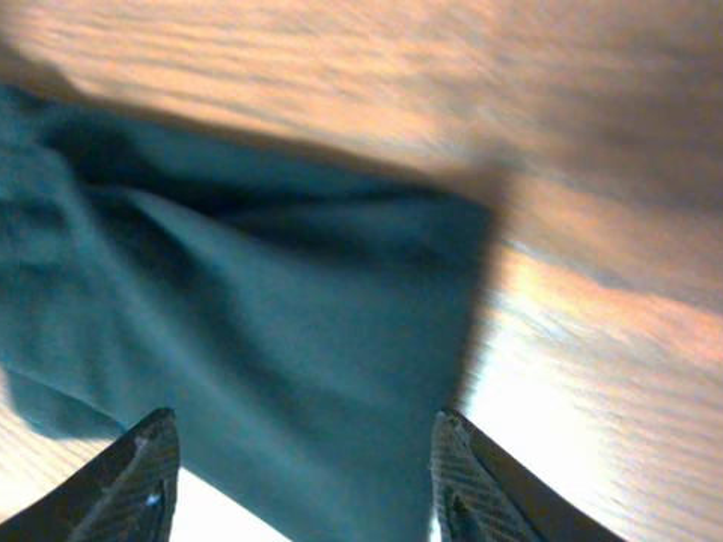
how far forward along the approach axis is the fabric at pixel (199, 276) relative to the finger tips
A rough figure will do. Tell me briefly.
Something like 106 millimeters.
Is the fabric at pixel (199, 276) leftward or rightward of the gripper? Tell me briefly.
My answer: left.
